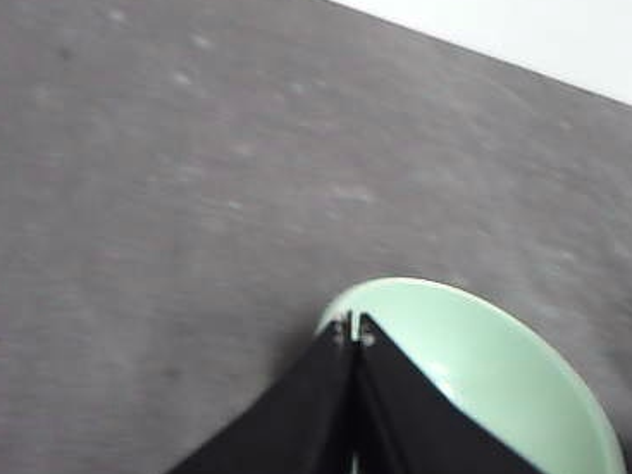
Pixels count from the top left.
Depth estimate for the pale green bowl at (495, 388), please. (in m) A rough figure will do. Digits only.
0.38
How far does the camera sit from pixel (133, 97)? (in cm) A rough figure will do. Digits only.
50
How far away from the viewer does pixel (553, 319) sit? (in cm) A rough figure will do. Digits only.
50
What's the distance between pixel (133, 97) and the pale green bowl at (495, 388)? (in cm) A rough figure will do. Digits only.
29
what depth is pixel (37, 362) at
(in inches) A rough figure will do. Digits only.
13
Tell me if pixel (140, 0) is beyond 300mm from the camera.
yep
